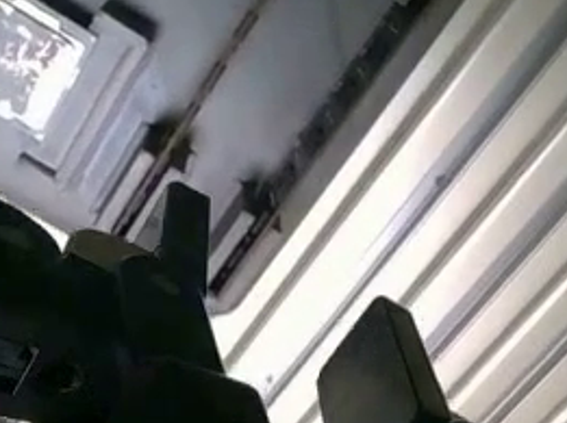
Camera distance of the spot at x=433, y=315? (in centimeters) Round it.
About 31 cm from the camera.
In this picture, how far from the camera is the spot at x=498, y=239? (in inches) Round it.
Maybe 12 in.
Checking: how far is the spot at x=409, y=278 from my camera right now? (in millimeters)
About 309 mm from the camera.
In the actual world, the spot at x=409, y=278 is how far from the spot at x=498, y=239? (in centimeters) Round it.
Somewhere around 3 cm.
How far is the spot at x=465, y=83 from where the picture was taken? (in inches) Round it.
Somewhere near 11 in.
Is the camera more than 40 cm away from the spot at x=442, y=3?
no
